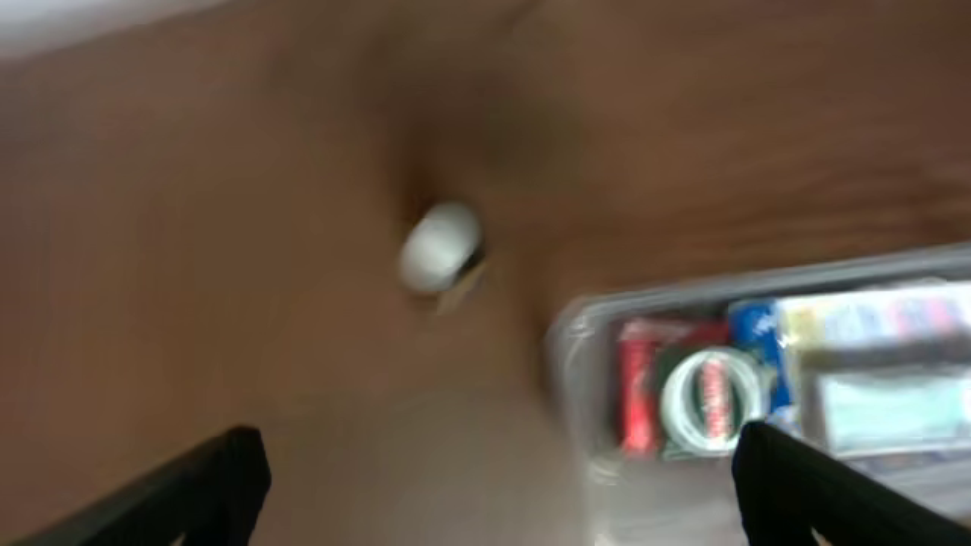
[request] how far left or right do the fingers have to go to be in line with the white-capped bottle at 440,247
Measure in inches. Round it. Just the number. Count right as positive.
[reply] -1
[request] find the forward offset of the white-capped bottle at 440,247 from the fingertips along the approach axis
Measure in inches. Round it. Just the number.
[reply] 6
